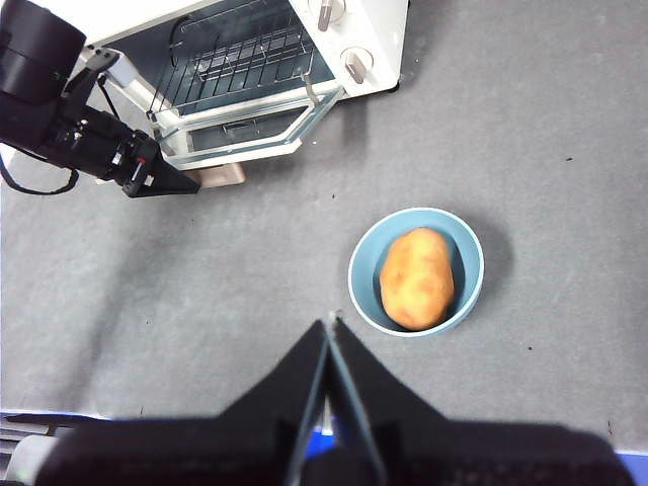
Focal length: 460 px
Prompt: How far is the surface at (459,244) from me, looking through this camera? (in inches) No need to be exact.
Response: The depth is 16in.

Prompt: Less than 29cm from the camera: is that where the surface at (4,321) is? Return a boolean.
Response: false

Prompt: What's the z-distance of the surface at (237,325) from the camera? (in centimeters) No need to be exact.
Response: The surface at (237,325) sits about 52cm away.

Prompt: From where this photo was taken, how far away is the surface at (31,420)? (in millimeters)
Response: Somewhere near 606mm.

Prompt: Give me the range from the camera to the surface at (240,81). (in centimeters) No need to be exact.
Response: About 63cm from the camera.

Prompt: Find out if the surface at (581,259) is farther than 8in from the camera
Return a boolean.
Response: true

